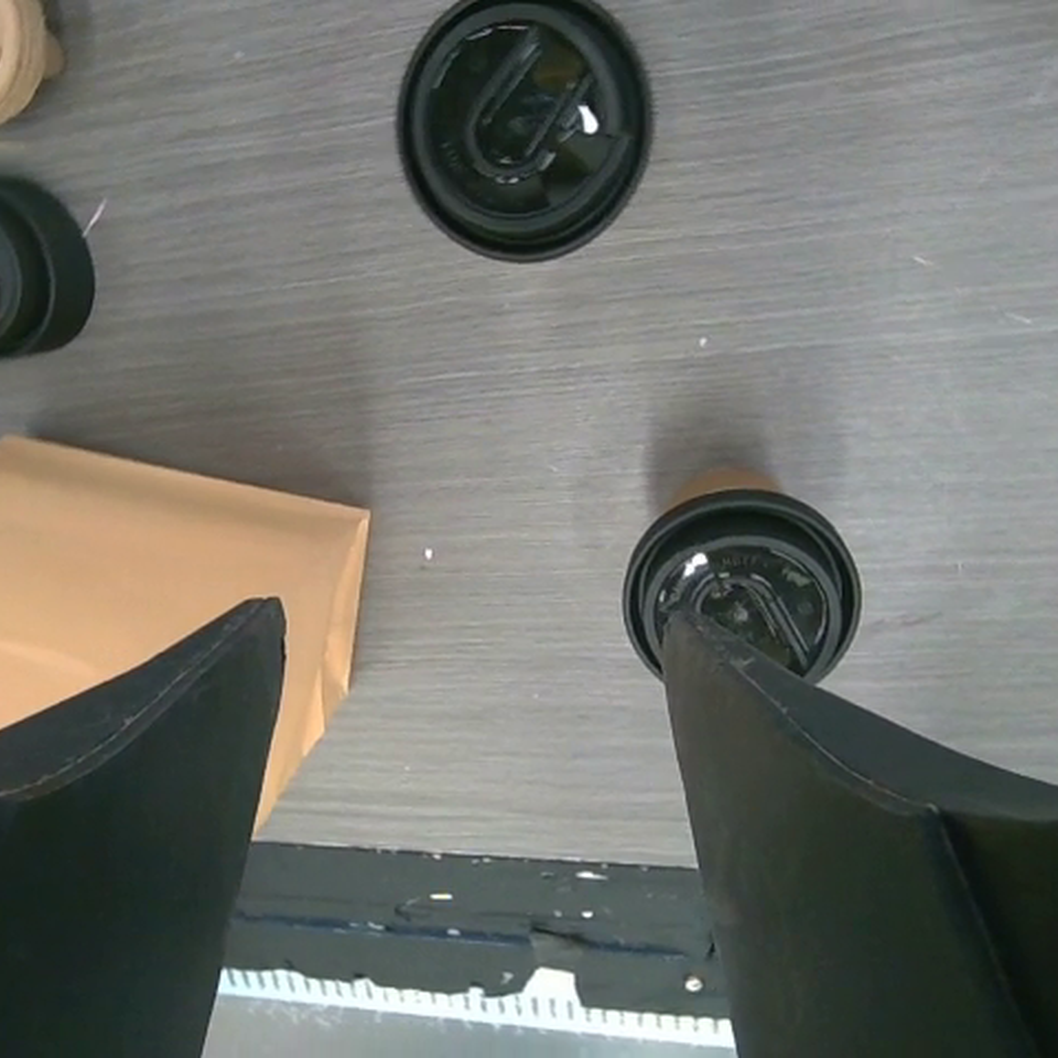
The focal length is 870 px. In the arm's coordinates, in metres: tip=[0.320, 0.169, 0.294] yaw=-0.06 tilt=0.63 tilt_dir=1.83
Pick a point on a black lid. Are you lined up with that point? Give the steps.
Black lid: pixel (523, 100)
Spot straight below the gripper: (611, 410)
Gap right in the image ≈ -0.025 m
Gap up in the image ≈ 0.116 m
Image right, in the arm's axes = (cos(yaw), sin(yaw)) = (cos(-0.06), sin(-0.06)) = (0.998, -0.060)
Image up, in the arm's axes = (-sin(yaw), cos(yaw)) = (0.060, 0.998)
Move = gap right · image right + gap up · image up = -0.025 · (0.998, -0.060) + 0.116 · (0.060, 0.998) = (-0.018, 0.117) m
New position = tip + move = (0.320, 0.169) + (-0.018, 0.117) = (0.302, 0.286) m
Distance to move = √((-0.018)² + 0.117²) = 0.118 m
Lined up (within 0.02 m)? 0.118 ≥ 0.02, so no
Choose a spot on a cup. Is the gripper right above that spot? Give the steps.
Cup: pixel (739, 556)
Spot straight below the gripper: (611, 410)
Gap right in the image ≈ 0.057 m
Gap up in the image ≈ -0.037 m
Image right, in the arm's axes = (cos(yaw), sin(yaw)) = (cos(-0.06), sin(-0.06)) = (0.998, -0.060)
Image up, in the arm's axes = (-sin(yaw), cos(yaw)) = (0.060, 0.998)
Move = gap right · image right + gap up · image up = 0.057 · (0.998, -0.060) + (-0.037) · (0.060, 0.998) = (0.055, -0.040) m
New position = tip + move = (0.320, 0.169) + (0.055, -0.040) = (0.375, 0.129) m
Distance to move = √(0.055² + (-0.040)²) = 0.068 m
Lined up (within 0.02 m)? 0.068 ≥ 0.02, so no
